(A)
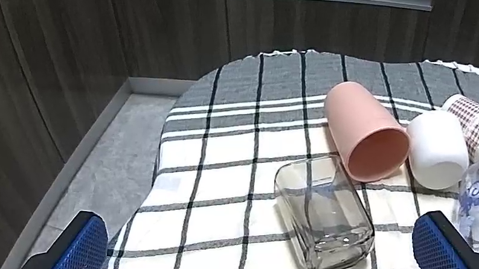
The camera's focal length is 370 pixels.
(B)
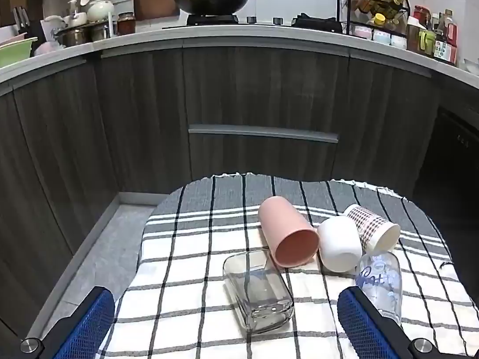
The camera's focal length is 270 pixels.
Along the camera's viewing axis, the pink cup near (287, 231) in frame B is 36.4 cm out.
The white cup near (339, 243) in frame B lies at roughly 36.1 cm from the camera.
